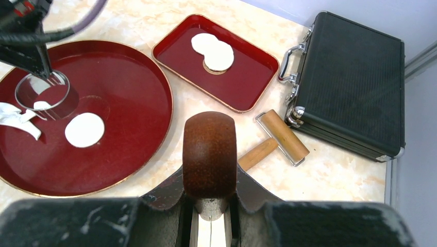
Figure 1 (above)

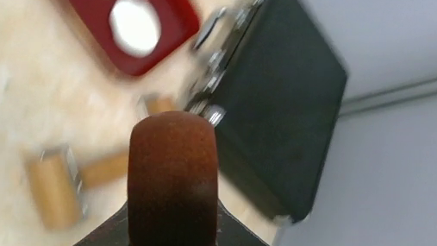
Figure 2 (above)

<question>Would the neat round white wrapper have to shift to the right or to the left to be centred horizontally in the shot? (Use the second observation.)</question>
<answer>right</answer>
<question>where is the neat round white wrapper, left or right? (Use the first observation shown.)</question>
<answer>left</answer>
